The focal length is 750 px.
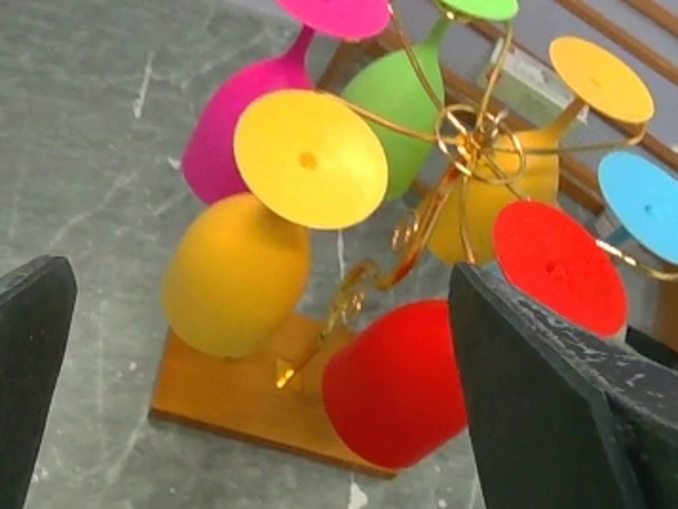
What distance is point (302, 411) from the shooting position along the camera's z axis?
626mm

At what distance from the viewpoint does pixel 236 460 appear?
0.599 metres

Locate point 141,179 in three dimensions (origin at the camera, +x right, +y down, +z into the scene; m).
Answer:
(-0.190, -0.072, 0.702)

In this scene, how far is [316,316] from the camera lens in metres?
0.705

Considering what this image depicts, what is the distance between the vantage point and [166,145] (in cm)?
73.7

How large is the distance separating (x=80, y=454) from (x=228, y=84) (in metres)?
0.295

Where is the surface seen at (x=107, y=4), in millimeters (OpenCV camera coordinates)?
(-265, -285, 810)

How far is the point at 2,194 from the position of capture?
62.9cm

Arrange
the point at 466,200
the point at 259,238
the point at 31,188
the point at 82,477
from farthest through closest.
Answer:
1. the point at 31,188
2. the point at 82,477
3. the point at 466,200
4. the point at 259,238

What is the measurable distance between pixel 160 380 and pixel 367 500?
19.7 cm

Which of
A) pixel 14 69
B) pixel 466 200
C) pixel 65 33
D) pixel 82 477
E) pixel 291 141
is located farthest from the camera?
pixel 65 33

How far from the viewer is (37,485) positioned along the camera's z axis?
0.526 m

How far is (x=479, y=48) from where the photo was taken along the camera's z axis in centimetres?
78.6

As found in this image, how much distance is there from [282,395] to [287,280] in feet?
0.796

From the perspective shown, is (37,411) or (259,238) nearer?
(37,411)

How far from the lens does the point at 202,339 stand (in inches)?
17.06

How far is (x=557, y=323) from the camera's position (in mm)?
111

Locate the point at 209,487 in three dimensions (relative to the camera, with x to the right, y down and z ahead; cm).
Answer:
(-10.0, 17.6, 57.9)

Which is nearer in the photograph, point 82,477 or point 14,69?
point 82,477

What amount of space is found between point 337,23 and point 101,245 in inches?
13.75

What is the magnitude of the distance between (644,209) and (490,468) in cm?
31.9

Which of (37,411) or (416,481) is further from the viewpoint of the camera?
(416,481)

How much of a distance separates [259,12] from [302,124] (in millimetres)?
626
